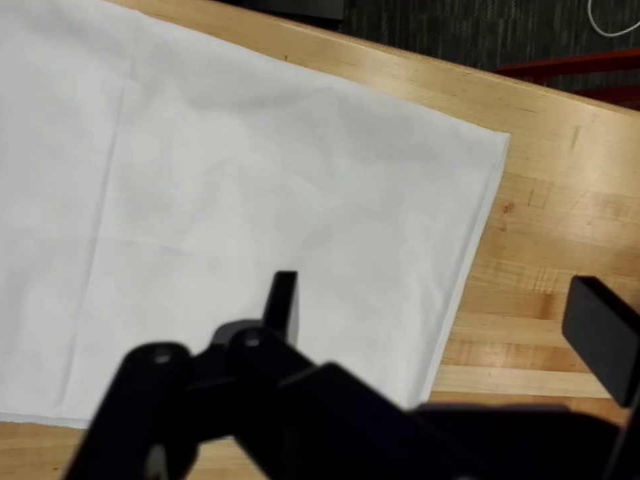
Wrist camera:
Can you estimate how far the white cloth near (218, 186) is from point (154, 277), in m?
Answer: Approx. 0.084 m.
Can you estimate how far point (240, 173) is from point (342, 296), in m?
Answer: Approx. 0.130 m.
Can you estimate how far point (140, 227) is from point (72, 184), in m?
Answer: Approx. 0.053 m.
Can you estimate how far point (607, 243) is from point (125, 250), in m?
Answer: Approx. 0.442 m.
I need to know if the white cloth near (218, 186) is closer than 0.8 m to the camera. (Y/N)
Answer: Y.
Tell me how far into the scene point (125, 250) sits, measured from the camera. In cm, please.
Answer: Approx. 36.6 cm.
